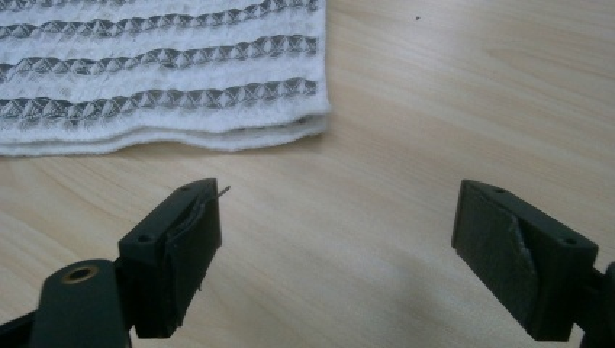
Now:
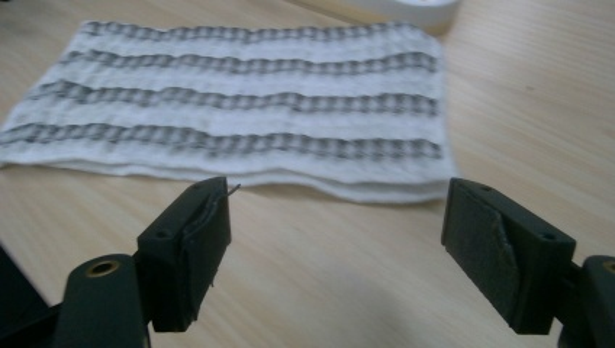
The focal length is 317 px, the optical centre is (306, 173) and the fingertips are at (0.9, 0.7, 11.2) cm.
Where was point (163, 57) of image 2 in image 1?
[19, 27]
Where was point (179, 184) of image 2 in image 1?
[38, 160]
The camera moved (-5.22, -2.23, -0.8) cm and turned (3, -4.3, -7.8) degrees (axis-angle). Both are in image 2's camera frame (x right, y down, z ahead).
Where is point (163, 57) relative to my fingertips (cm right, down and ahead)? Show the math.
In image 1: (19, 27)
Lens distortion: small
With the camera's turn undone = (19, 27) rotated by (-3, 4.3, 7.8) degrees = (85, 22)
Shift in x = 85 − 163 = -78 px
Pixels from centre = 85 − 306 = -221 px
Depth = (focal length × move right − pixels from centre × move ahead) ÷ shift = (317 × (-5.22) − (-221) × (-0.8)) ÷ (-78) = (-1654.74 − 176.8) ÷ (-78) = -1831.54 ÷ (-78) = 23.5 cm
Right of the camera ≈ -10.8 cm
Down from the camera ≈ -8.7 cm
Offset = (right, down, depth) − fingertips = (-10.8, -8.7, 23.5) − (0.9, 0.7, 11.2) = (-11.7, -9.4, 12.3) cm
Between the fingers? no
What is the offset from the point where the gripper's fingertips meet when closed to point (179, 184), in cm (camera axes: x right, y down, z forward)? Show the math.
In image 1: (38, 160)
Lens distortion: small
With the camera's turn undone = (38, 160) rotated by (-3, 4.3, 7.8) degrees = (80, 144)
Shift in x = 80 − 179 = -99 px
Pixels from centre = 80 − 306 = -226 px
Depth = (focal length × move right − pixels from centre × move ahead) ÷ shift = (317 × (-5.22) − (-226) × (-0.8)) ÷ (-99) = (-1654.74 − 180.8) ÷ (-99) = -1835.54 ÷ (-99) = 18.5 cm
Right of the camera = (x − centre x) × depth ÷ focal length = (179 − 306) × 18.5 ÷ 317 = -7.4 cm
Down from the camera = (y − centre y) × depth ÷ focal length = (184 − 173) × 18.5 ÷ 317 = 0.6 cm
Offset = (right, down, depth) − fingertips = (-7.4, 0.6, 18.5) − (0.9, 0.7, 11.2) = (-8.3, -0.1, 7.3) cm
Between the fingers? no
